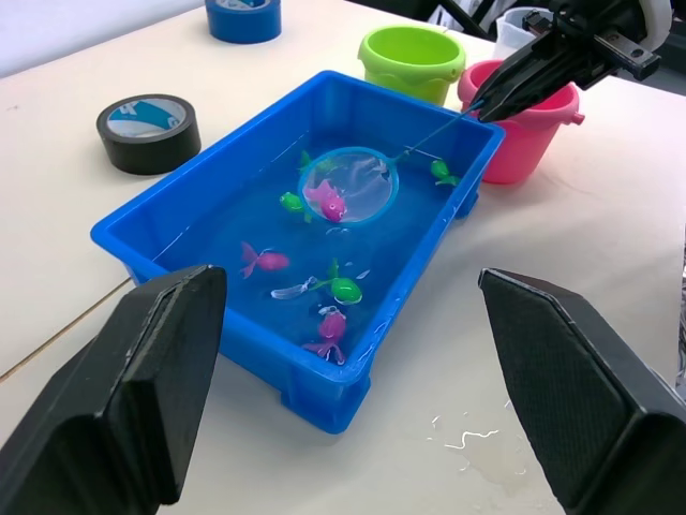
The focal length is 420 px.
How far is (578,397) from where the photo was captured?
0.06 m

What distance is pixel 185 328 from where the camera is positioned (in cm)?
6.9

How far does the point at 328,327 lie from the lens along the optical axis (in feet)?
0.96

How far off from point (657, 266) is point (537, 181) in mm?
143

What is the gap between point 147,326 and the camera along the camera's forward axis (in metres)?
0.06

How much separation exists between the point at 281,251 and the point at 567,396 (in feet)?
0.92

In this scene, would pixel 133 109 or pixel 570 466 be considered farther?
pixel 133 109

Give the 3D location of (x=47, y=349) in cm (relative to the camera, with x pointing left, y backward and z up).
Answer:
(20.3, -29.3, -6.7)

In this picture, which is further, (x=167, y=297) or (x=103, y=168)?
(x=103, y=168)

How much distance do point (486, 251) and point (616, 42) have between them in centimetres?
18.6

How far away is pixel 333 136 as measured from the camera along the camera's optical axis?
0.46 metres

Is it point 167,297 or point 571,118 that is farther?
point 571,118

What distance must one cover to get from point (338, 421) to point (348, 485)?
37 millimetres

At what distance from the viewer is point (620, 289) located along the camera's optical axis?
14.69 inches

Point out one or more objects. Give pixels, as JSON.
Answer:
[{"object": "green bucket", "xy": [413, 63]}, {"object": "pink bucket", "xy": [527, 129]}]

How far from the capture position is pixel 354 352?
0.22 metres

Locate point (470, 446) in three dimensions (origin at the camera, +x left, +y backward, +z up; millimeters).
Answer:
(-83, -263, -122)

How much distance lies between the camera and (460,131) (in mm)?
390
